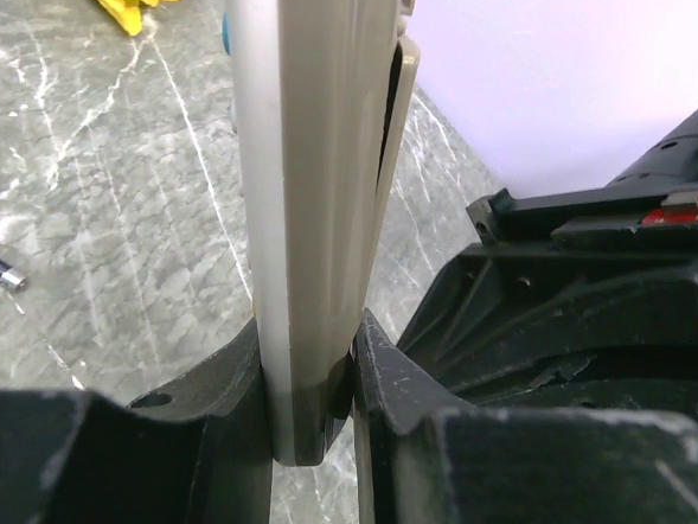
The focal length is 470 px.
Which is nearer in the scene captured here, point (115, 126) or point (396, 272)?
point (115, 126)

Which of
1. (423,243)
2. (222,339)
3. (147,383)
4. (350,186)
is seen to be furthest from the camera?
(423,243)

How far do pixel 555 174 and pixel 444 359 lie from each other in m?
0.605

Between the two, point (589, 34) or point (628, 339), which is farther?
point (589, 34)

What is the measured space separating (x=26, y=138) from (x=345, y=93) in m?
0.324

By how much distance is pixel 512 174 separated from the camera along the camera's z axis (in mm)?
713

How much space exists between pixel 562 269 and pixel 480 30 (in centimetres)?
60.8

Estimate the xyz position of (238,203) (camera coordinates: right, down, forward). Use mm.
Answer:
(-90, -48, 378)

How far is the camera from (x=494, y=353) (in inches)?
5.89

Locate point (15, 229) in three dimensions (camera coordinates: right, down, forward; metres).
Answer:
(-0.198, -0.019, 0.268)

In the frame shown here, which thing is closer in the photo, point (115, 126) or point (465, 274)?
point (465, 274)

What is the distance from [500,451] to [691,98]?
70.0 centimetres

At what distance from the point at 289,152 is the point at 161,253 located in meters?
0.283

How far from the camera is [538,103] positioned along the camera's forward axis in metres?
0.652

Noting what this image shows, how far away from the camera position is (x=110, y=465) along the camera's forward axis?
0.115 feet

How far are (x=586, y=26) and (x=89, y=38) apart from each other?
566 mm

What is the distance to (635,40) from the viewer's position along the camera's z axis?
56.6cm

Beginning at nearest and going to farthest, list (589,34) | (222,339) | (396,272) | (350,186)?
(350,186) → (222,339) → (396,272) → (589,34)

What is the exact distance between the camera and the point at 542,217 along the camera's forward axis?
17.1 cm

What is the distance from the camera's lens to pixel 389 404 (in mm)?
72

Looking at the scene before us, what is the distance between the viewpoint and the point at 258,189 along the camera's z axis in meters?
0.066

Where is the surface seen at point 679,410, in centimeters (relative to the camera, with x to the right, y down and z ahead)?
(9.3, 4.2, 13.1)

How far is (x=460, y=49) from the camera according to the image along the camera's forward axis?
0.674 m
